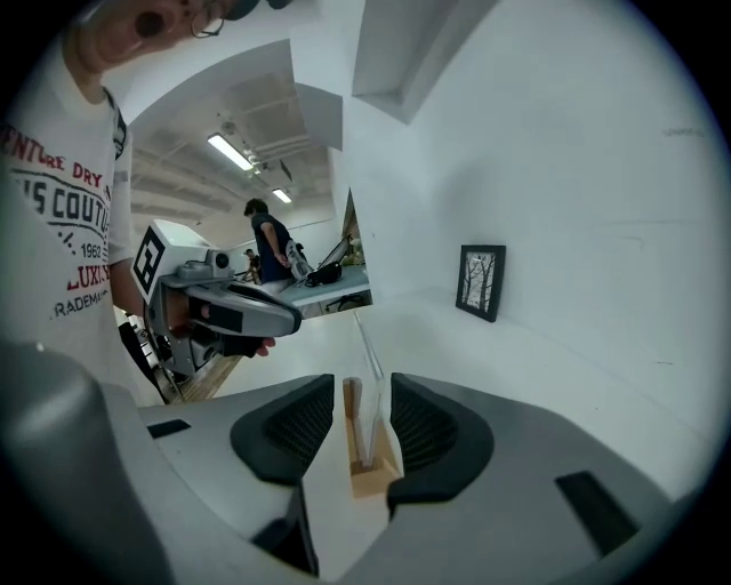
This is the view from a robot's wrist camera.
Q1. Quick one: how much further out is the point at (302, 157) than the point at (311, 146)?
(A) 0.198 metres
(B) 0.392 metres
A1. B

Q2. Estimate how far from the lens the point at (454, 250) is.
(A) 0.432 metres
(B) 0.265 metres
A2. A

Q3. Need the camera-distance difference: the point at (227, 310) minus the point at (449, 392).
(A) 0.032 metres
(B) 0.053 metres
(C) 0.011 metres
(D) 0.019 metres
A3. B

